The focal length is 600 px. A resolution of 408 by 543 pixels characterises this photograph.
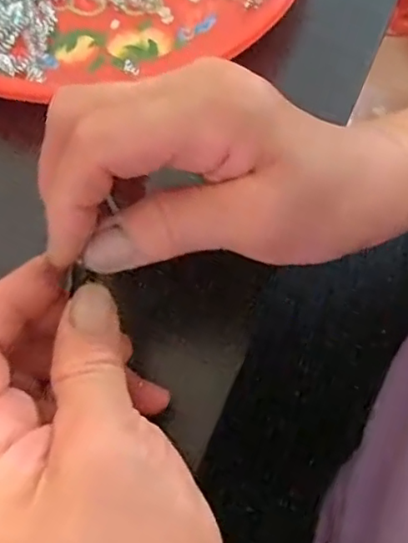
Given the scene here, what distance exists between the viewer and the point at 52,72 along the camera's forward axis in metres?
0.310

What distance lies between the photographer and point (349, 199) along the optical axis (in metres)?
0.209

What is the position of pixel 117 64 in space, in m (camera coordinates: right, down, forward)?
(-0.046, -0.110, 0.310)

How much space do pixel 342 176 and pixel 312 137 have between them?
19 millimetres

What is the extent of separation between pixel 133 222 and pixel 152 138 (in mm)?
37

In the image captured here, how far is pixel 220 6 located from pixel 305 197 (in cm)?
18.1

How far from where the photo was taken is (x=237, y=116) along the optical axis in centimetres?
17.8

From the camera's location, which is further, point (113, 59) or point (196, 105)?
point (113, 59)

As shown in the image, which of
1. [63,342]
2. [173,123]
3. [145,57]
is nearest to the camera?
[173,123]

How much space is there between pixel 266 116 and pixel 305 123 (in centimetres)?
2.4

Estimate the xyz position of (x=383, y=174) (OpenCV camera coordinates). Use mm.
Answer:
(66, -36, 217)

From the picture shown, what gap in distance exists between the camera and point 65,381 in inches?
7.59

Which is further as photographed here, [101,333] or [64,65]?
[64,65]

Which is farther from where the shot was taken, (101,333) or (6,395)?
(101,333)

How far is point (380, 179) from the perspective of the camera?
0.217 m

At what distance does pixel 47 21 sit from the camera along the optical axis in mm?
318

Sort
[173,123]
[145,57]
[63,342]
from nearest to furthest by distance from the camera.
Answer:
[173,123] → [63,342] → [145,57]

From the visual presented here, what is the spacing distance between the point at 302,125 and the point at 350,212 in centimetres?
3.7

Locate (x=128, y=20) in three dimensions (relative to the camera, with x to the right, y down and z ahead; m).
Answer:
(-0.041, -0.138, 0.320)

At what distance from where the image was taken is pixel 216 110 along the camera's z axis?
17.7 centimetres

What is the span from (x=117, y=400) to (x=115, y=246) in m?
0.052

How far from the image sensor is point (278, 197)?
0.186m

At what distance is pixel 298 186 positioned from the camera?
187 mm
